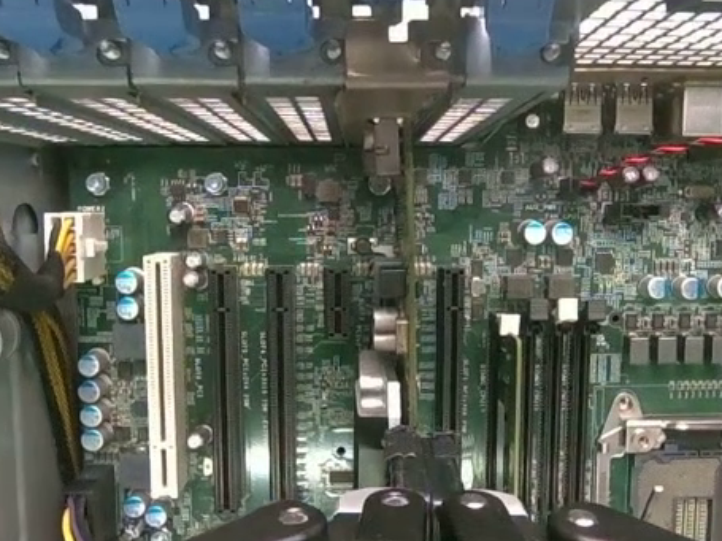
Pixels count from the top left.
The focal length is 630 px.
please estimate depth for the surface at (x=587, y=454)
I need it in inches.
9.2
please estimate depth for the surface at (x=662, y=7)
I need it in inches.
5.3
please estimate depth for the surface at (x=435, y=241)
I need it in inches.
9.0
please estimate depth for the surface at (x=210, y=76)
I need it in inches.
4.6
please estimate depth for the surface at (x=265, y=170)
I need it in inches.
8.9
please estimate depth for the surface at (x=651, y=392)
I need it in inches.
9.2
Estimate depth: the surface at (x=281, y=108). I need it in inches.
5.6
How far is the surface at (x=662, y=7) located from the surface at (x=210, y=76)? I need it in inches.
3.9
